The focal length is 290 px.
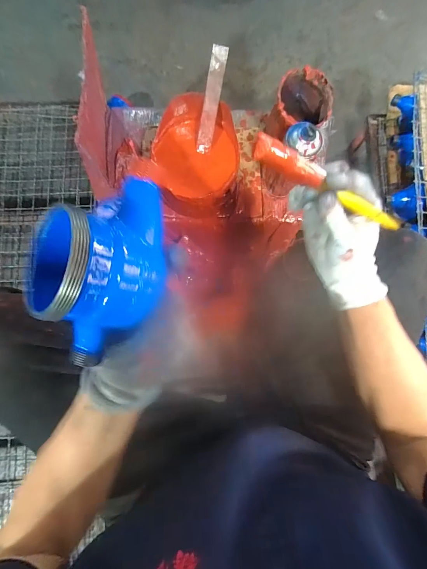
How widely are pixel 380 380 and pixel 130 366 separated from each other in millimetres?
282

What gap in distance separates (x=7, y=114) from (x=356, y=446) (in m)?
1.023

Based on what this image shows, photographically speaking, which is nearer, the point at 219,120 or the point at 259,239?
the point at 219,120

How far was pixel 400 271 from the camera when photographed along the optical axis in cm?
42.7

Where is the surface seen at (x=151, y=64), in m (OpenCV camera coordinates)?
(-0.189, -0.664, 0.869)

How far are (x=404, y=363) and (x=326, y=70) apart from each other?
966 millimetres

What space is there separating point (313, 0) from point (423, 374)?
1.173 metres

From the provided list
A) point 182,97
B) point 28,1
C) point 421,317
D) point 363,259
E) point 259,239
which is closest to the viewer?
point 363,259

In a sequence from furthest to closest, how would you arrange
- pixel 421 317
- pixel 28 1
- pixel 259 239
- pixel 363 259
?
1. pixel 28 1
2. pixel 259 239
3. pixel 421 317
4. pixel 363 259

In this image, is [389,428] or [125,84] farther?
[125,84]

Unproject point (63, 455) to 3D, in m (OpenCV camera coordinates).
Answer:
(-0.146, 0.166, 0.279)

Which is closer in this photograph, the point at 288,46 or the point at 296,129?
the point at 296,129

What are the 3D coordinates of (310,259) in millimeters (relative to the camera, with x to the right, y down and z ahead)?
(119, -30, 353)

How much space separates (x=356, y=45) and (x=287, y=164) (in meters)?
0.999

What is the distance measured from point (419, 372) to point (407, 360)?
0.064 ft

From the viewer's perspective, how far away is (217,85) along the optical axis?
467 mm

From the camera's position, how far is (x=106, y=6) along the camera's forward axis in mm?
837

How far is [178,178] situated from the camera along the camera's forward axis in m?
0.516

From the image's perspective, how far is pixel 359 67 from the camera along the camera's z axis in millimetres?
905

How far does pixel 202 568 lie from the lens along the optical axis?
0.582 ft

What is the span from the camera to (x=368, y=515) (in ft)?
0.738

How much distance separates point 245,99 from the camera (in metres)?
0.892

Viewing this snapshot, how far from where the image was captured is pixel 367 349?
33.7 cm
